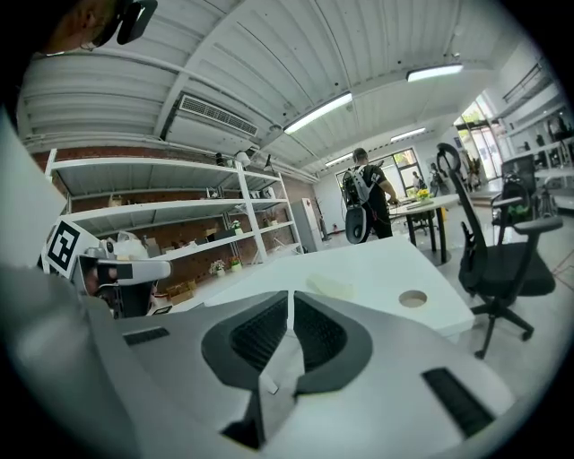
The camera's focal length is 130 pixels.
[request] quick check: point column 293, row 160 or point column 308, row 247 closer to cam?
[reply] point column 308, row 247
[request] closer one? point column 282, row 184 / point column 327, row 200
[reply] point column 282, row 184
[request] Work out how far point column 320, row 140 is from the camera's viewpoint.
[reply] 3.24m
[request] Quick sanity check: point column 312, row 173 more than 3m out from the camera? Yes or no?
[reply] yes
